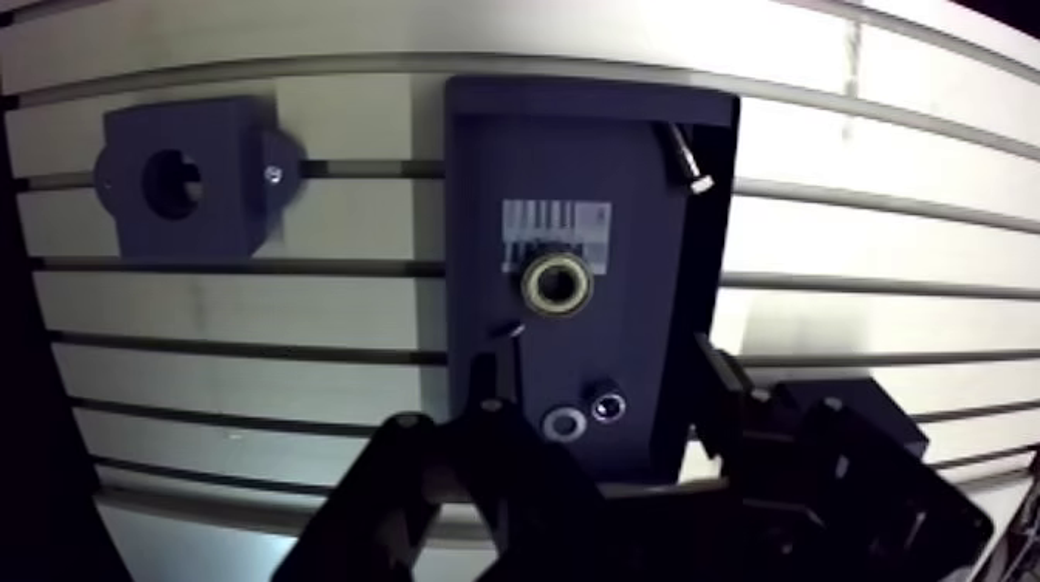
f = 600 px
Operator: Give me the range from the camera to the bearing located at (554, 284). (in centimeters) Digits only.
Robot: 28.3
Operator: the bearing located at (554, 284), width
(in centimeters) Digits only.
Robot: 3.4
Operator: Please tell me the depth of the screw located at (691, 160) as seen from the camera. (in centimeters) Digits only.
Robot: 25.1
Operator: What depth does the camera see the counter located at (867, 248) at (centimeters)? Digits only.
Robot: 28.8
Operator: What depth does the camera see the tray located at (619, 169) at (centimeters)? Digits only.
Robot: 26.5
